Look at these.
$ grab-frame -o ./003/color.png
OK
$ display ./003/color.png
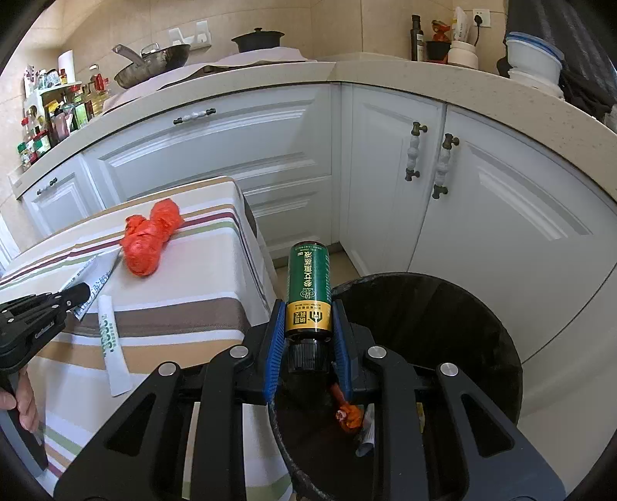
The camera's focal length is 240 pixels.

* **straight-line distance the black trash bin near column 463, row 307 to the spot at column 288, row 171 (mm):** 634
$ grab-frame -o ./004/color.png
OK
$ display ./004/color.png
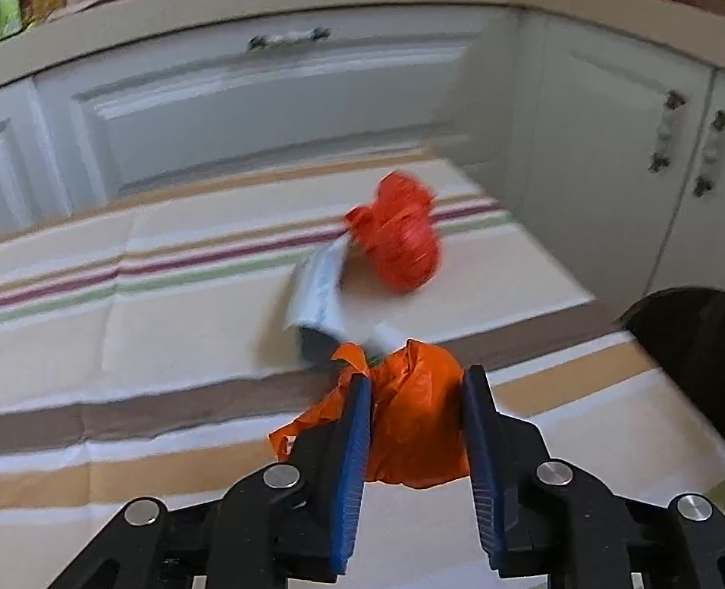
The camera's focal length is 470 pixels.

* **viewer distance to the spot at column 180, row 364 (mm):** 245
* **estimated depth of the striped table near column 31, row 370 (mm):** 241
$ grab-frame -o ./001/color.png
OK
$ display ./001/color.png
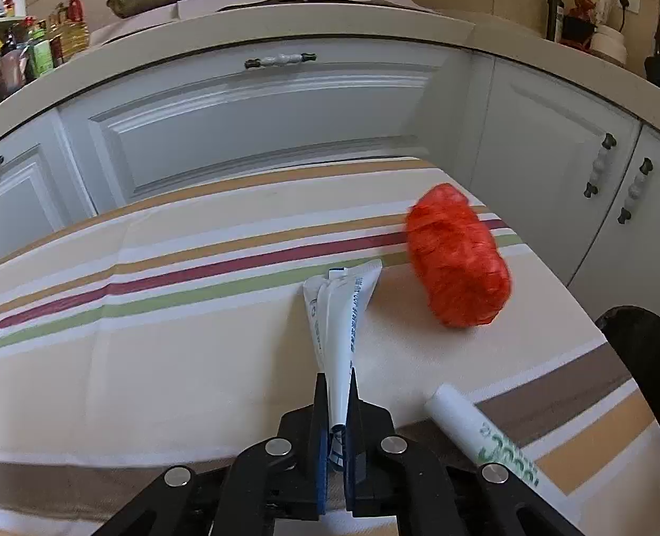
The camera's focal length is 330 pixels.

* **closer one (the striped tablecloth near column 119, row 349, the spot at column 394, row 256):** striped tablecloth near column 119, row 349
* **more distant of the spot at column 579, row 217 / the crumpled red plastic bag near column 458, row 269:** spot at column 579, row 217
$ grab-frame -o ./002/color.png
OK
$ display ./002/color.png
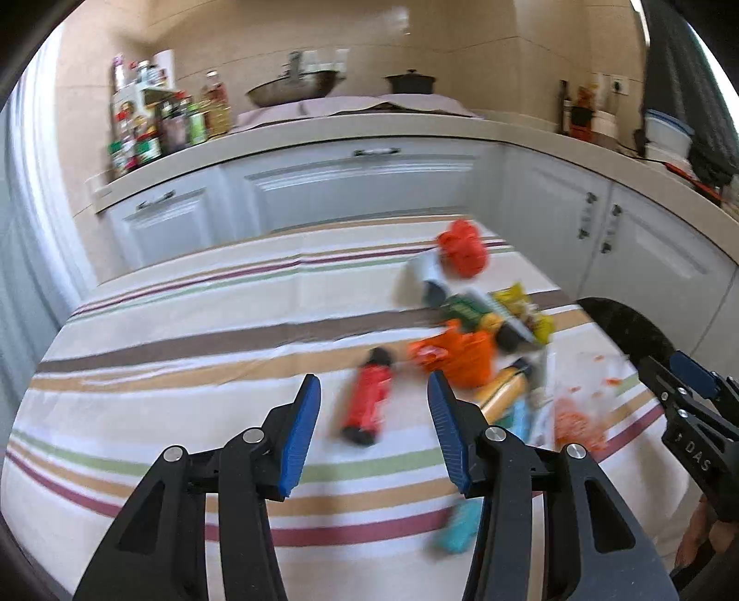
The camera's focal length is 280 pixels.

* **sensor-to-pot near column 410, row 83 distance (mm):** 746
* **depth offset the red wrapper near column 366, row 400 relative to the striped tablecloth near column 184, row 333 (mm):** -83
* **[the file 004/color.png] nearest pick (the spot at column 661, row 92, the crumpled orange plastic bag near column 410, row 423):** crumpled orange plastic bag near column 410, row 423
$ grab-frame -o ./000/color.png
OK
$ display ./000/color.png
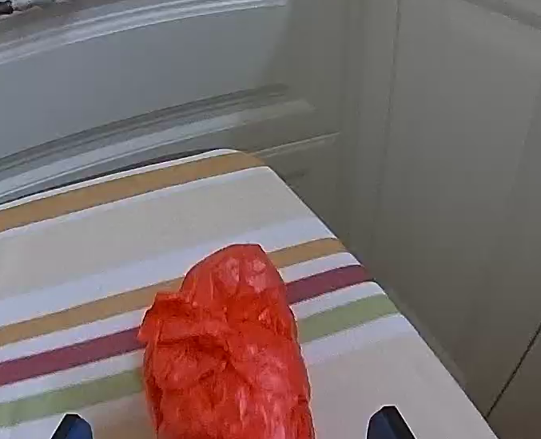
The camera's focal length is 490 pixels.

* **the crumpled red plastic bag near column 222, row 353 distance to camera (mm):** 118
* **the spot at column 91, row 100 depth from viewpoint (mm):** 550
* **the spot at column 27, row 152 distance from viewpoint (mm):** 540
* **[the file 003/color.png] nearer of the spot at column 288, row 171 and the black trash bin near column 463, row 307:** black trash bin near column 463, row 307
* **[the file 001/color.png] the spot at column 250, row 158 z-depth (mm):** 580
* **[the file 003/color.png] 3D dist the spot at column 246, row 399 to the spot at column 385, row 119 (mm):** 551
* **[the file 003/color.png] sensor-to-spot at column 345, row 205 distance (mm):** 824
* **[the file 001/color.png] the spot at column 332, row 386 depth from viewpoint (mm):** 103
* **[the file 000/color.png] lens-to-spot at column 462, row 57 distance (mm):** 531
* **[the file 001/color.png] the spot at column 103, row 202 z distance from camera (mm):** 512
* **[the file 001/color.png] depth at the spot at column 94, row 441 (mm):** 109
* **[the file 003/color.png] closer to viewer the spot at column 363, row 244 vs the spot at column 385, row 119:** spot at column 385, row 119
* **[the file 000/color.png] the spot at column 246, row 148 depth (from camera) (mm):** 700
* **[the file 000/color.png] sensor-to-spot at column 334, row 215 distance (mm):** 862
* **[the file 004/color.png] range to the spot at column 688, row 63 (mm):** 420
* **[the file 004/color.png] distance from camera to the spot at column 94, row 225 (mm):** 370
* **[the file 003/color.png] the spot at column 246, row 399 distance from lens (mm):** 65
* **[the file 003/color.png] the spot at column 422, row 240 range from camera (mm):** 468
